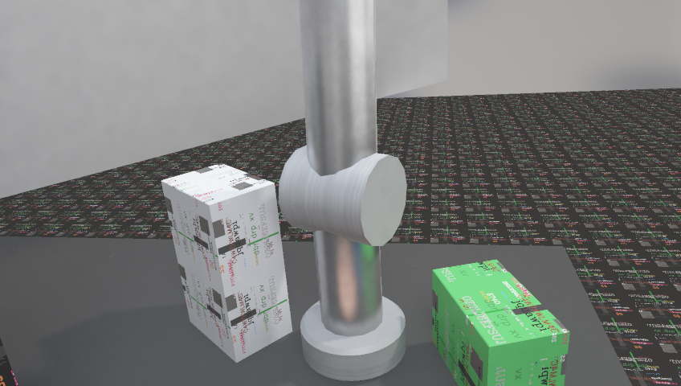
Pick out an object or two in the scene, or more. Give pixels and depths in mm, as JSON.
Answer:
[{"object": "box", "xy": [495, 329], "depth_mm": 377}]

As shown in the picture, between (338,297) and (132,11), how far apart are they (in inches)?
129.08

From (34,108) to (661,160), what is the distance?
11.497ft

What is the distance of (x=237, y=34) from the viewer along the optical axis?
146.69 inches

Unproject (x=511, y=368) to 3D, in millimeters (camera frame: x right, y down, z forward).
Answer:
(124, 127, 371)

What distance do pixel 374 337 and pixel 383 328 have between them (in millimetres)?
15

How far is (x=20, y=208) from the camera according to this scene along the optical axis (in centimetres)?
274.1

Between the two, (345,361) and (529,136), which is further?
(529,136)

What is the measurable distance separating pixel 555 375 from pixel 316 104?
27.0 cm

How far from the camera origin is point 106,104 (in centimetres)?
320.6

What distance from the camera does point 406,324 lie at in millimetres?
520

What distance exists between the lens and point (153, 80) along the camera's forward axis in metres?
3.378

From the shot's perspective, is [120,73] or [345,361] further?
[120,73]

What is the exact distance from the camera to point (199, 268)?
1.582 ft

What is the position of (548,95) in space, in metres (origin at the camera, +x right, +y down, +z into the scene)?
(1.837, -0.860, 4.514)

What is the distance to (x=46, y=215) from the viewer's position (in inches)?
102.94

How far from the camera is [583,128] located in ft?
11.329

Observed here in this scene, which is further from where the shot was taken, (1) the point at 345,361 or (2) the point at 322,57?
(1) the point at 345,361
